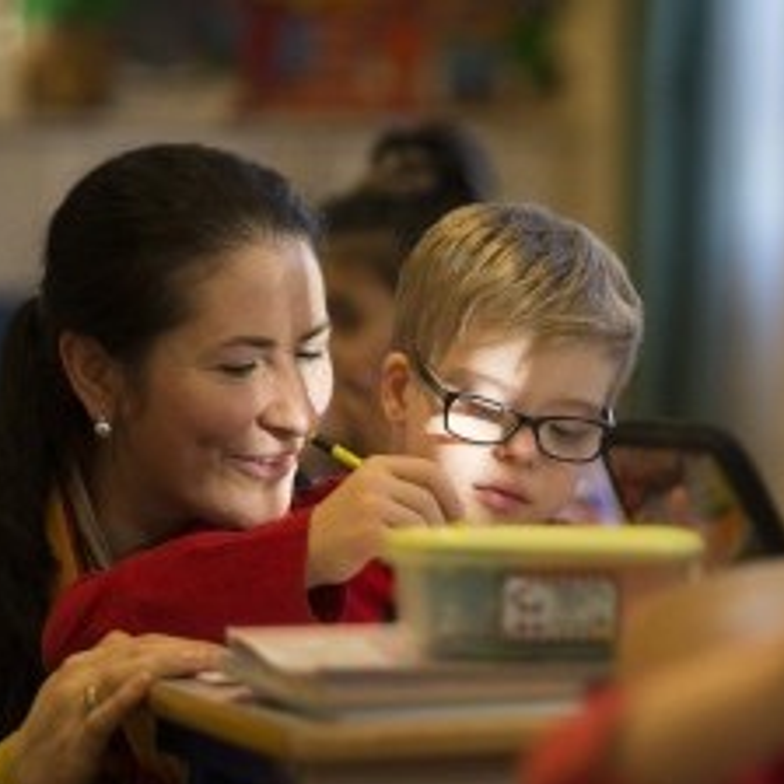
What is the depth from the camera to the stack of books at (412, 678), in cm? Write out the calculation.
Opposite edges: (228, 669), (608, 669)
True size across the view ≈ 19.0 cm
Apparent size = 608 - 228 = 380 px
Focal length ≈ 4510 px
Distance = focal length · true size / apparent size = 4510 · 19.0 / 380 = 225.5 cm
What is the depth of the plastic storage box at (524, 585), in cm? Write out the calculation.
Opposite edges: (384, 553), (703, 553)
True size across the view ≈ 16.0 cm
Apparent size = 703 - 384 = 319 px
Distance = focal length · true size / apparent size = 4510 · 16.0 / 319 = 226.2 cm
